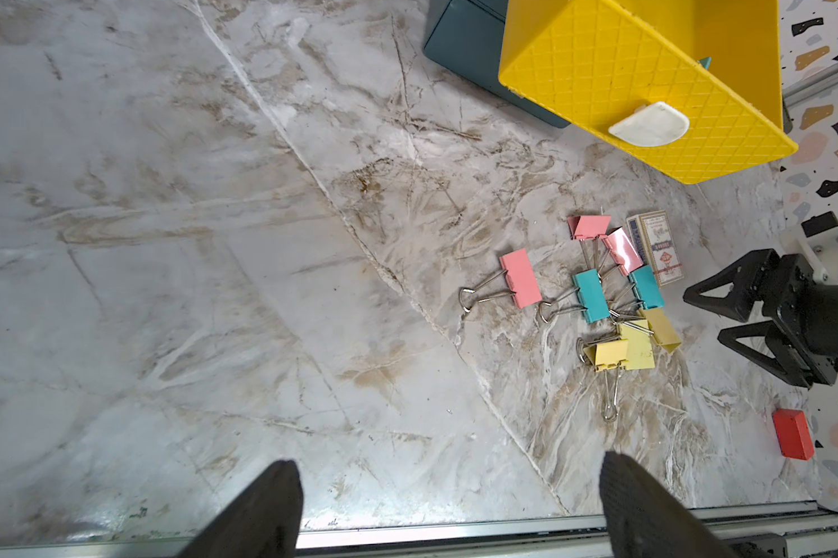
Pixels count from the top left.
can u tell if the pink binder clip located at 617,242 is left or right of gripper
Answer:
right
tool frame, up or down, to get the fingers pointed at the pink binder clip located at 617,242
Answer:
down
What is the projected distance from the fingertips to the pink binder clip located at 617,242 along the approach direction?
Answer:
0.346 metres
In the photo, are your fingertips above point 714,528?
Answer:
yes
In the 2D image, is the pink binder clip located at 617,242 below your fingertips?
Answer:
no
